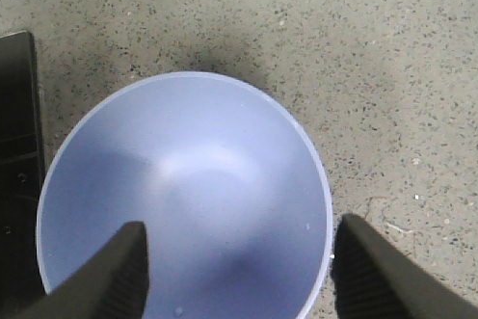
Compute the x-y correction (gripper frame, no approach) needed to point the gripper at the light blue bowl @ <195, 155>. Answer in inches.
left: 1.2, then down: 2.2

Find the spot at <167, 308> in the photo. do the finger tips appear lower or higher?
higher

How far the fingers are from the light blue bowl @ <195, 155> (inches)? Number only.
7.5

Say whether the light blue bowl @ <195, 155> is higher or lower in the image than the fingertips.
higher

